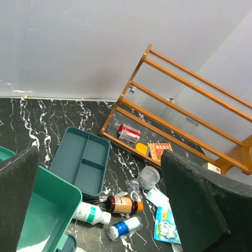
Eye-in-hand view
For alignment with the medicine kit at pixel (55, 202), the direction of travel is left.
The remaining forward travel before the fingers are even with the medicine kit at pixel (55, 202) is 10.4 cm.
